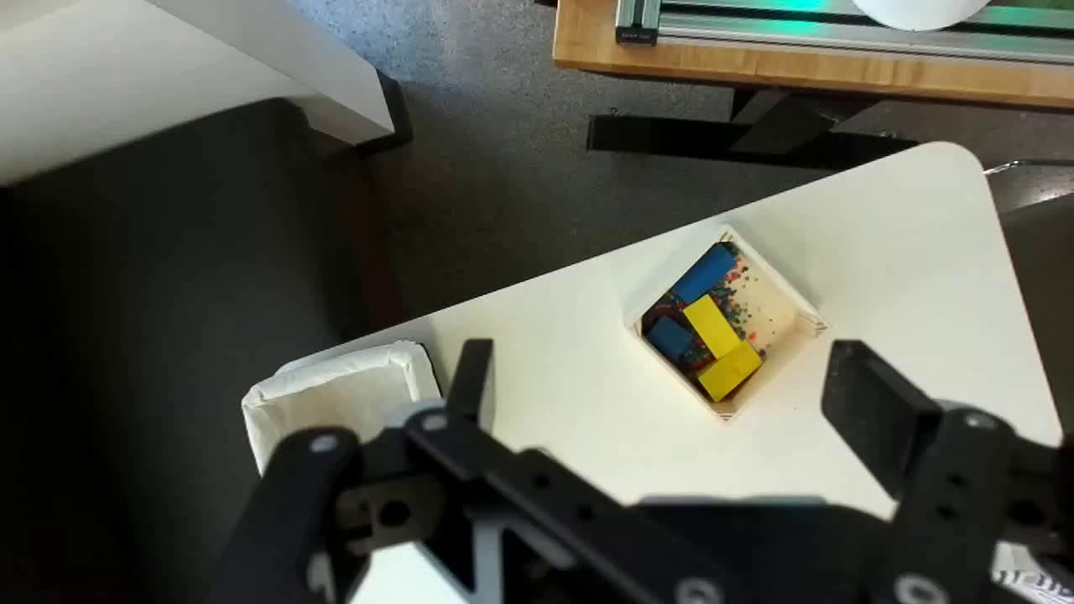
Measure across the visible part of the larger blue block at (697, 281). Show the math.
Real size ≈ 6.3 cm
Endpoints: (679, 298), (729, 252)
Size in pixels = √((729 − 679)² + (298 − 252)²) = 68 px
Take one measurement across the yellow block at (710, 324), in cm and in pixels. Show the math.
Real size ≈ 5.7 cm
Endpoints: (695, 302), (729, 351)
Size in pixels = √((729 − 695)² + (351 − 302)²) = 60 px
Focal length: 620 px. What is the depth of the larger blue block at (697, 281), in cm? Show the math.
Distance from the camera = focal length × real size ÷ size in pixels = 620 × 6.3 ÷ 68 = 57.4 cm
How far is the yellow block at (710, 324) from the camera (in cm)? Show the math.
Distance from the camera = focal length × real size ÷ size in pixels = 620 × 5.7 ÷ 60 = 58.9 cm
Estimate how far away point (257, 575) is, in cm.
7.9
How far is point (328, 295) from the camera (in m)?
0.924
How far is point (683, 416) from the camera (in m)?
0.624
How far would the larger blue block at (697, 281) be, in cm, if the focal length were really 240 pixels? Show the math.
Distance from the camera = focal length × real size ÷ size in pixels = 240 × 6.3 ÷ 68 = 22.2 cm
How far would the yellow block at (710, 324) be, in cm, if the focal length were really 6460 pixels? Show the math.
Distance from the camera = focal length × real size ÷ size in pixels = 6460 × 5.7 ÷ 60 = 613.7 cm
